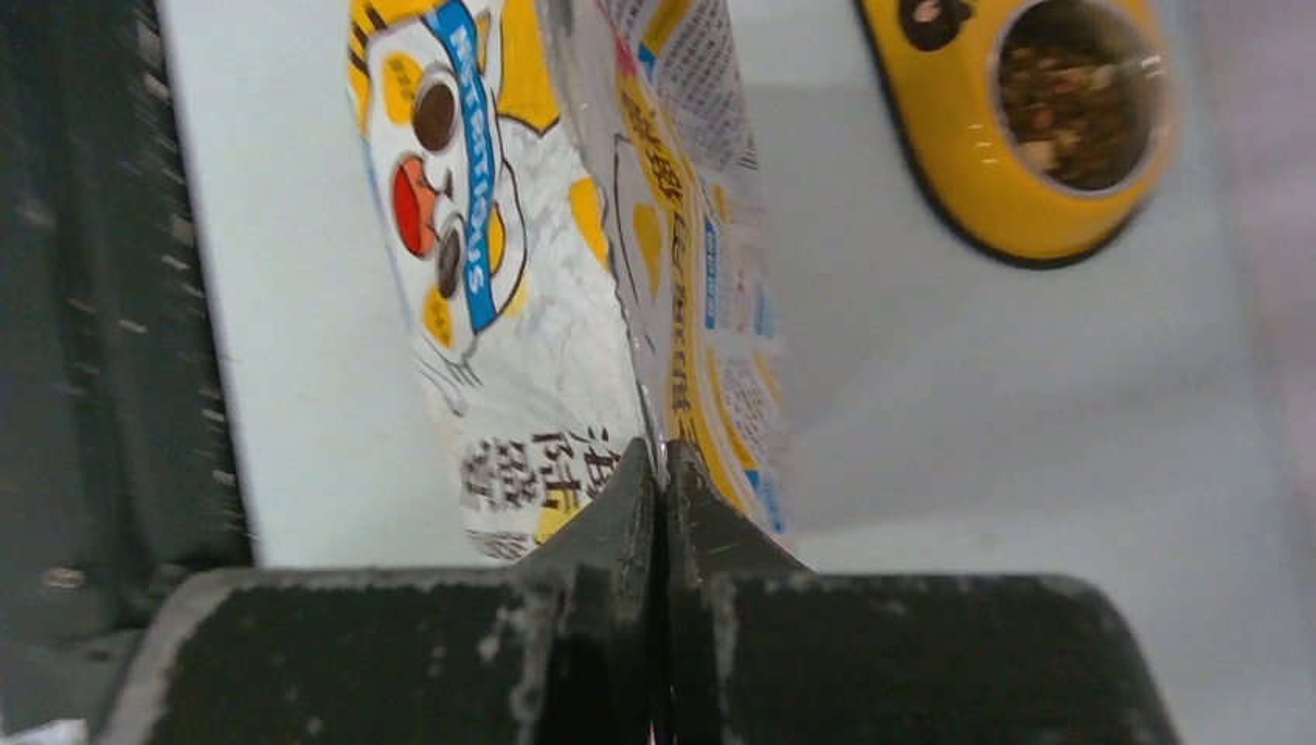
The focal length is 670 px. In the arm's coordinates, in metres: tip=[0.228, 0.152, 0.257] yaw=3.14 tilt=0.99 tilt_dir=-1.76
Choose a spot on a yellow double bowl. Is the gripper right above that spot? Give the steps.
Yellow double bowl: pixel (1038, 224)
Spot straight below the gripper: (551, 440)
Gap right in the image ≈ 0.319 m
Gap up in the image ≈ 0.139 m
Image right, in the arm's axes = (cos(yaw), sin(yaw)) = (cos(3.14), sin(3.14)) = (-1.000, 0.002)
Image up, in the arm's axes = (-sin(yaw), cos(yaw)) = (-0.002, -1.000)
Move = gap right × image right + gap up × image up = 0.319 × (-1.000, 0.002) + 0.139 × (-0.002, -1.000) = (-0.319, -0.138) m
New position = tip + move = (0.228, 0.152) + (-0.319, -0.138) = (-0.091, 0.014) m
Length of the move = √((-0.319)² + (-0.138)²) = 0.348 m
Lined up (within 0.02 m)? 0.348 ≥ 0.02, so no
